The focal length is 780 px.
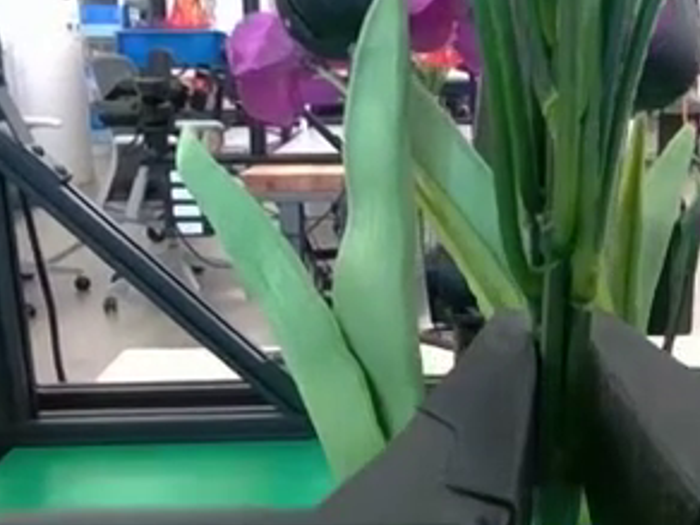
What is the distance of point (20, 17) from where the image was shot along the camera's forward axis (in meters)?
4.42

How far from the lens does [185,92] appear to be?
2.07 m

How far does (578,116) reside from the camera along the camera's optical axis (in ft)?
0.29

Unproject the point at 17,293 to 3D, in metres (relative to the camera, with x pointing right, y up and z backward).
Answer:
(-0.234, -0.021, -0.597)

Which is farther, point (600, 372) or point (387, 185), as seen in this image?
point (387, 185)

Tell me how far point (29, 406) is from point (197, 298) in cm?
15.3

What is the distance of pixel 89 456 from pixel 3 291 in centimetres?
13.2

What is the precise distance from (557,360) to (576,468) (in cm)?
1.3

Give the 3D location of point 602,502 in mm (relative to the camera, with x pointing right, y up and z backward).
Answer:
(28, -27, -85)

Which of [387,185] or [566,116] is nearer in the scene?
[566,116]

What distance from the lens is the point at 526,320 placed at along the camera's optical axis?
99 millimetres

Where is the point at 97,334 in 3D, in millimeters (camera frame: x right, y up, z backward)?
(-949, -270, -3161)

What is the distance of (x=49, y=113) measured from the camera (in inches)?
167.12

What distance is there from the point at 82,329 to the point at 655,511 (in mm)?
3343

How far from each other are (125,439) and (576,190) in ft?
1.85

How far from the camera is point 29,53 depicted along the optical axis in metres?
4.37

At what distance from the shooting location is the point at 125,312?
11.136ft

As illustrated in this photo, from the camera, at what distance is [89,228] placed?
56.6cm

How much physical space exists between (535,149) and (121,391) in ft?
1.98

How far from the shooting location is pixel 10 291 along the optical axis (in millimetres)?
590
